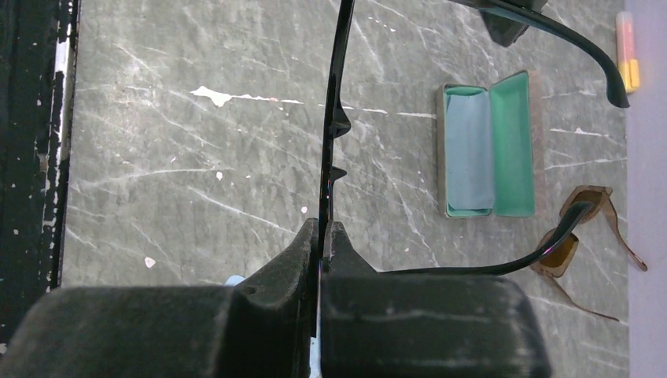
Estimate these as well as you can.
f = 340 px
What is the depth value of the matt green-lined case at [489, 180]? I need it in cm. 41.3 centimeters
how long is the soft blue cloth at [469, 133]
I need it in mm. 141 millimeters
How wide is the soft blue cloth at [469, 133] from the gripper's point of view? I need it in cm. 5.7 centimeters
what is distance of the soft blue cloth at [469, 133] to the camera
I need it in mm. 420 millimeters
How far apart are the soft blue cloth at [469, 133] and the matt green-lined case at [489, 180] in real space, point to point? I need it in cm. 6.3 centimeters
